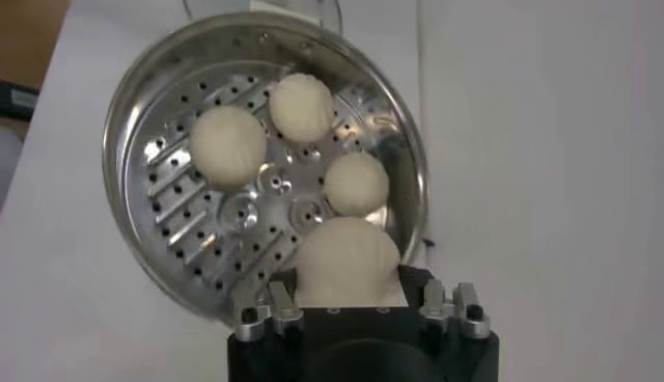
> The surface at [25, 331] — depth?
Roughly 367 mm
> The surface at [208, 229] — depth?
Roughly 327 mm
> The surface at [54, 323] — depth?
Roughly 378 mm
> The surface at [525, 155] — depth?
Roughly 489 mm
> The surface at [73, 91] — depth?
Roughly 444 mm
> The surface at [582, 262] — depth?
Roughly 404 mm
